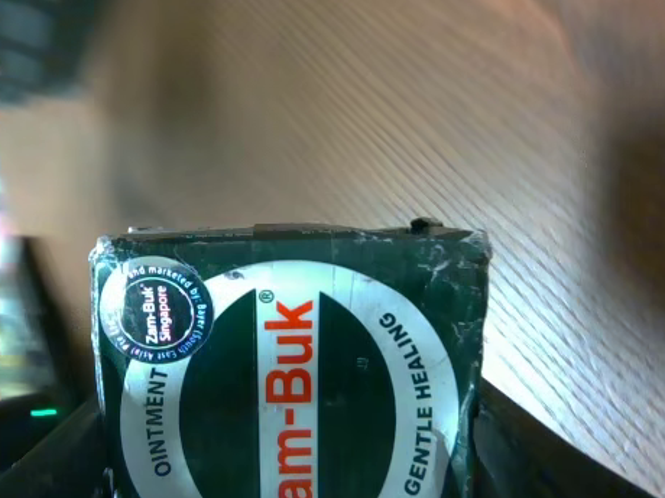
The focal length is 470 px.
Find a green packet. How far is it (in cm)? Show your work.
Location: (286, 334)
Endpoints: (96, 362), (480, 362)
Size in the image = 480 - 96 = 384 px
Physical size ≈ 6.0 cm
Distance from the camera = focal length · physical size / size in the image = 470 · 6.0 / 384 = 7.3 cm
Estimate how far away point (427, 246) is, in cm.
7.1
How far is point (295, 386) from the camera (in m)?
0.073
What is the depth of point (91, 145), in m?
0.397
